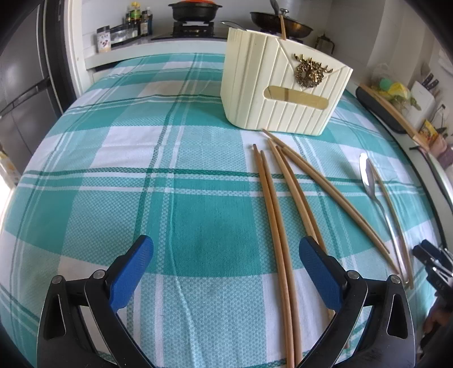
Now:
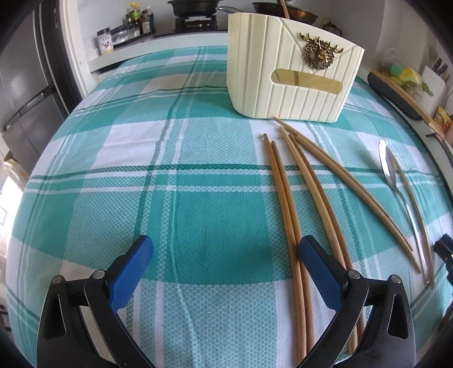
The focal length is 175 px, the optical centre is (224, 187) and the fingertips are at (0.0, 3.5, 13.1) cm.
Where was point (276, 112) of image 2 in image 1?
[265, 124]
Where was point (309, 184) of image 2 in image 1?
[292, 191]
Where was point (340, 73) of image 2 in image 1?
[327, 91]
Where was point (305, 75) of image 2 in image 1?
[295, 92]
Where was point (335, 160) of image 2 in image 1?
[317, 170]
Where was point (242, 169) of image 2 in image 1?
[233, 175]
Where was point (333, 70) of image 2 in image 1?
[322, 89]
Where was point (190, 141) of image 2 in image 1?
[186, 148]
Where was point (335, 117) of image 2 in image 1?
[320, 130]
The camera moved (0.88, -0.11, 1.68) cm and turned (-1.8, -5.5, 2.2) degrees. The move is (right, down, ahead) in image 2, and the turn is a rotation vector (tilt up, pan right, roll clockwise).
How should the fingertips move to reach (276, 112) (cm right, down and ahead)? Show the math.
In image 1: (265, 124)
Lens distortion: too large to triangulate
Depth by eye ≈ 18.9 cm
Right of the camera ≈ 6.1 cm
Down from the camera ≈ -9.0 cm
From the fingertips = (right, down, depth) - fingertips = (6.1, -9.0, 18.9) - (0.0, 3.5, 13.1) = (6.1, -12.5, 5.8) cm
Is that point where the fingertips would close? no
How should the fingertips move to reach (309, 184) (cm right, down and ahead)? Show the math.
In image 1: (292, 191)
Lens distortion: small
Without the rotation = (292, 191) rotated by (1.8, 5.5, -2.2) degrees = (312, 182)
Parallax in x = 312 - 309 = 3 px, too small to triangulate
Depth by eye ≈ 14.1 cm
Right of the camera ≈ 7.4 cm
Down from the camera ≈ -0.2 cm
From the fingertips = (right, down, depth) - fingertips = (7.4, -0.2, 14.1) - (0.0, 3.5, 13.1) = (7.4, -3.7, 1.0) cm
Is that point where the fingertips would close? no
